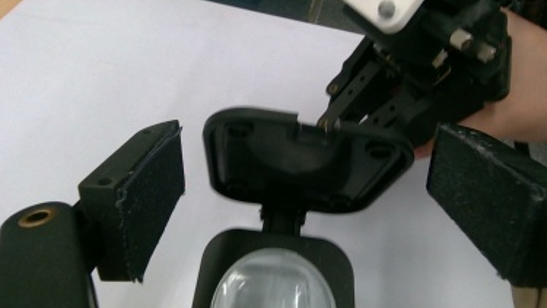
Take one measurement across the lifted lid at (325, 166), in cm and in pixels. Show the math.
True size ~ 6.8 cm
Edge pixels: (206, 149), (397, 177)
Size in the image = sqrt((397 - 206)**2 + (177 - 149)**2) = 193 px
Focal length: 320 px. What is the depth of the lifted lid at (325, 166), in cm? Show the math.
Depth = focal length * true size / size in the image = 320 * 6.8 / 193 = 11.3 cm
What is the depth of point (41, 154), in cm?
25.1
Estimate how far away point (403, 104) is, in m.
0.159
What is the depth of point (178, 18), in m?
0.344
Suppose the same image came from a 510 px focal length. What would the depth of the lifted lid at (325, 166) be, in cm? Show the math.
Depth = focal length * true size / size in the image = 510 * 6.8 / 193 = 18.0 cm
